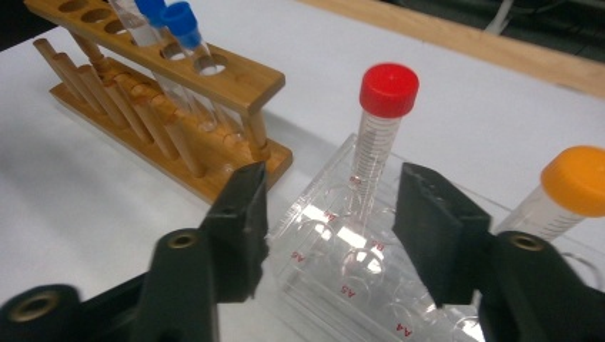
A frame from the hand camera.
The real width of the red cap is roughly 0.019 meters.
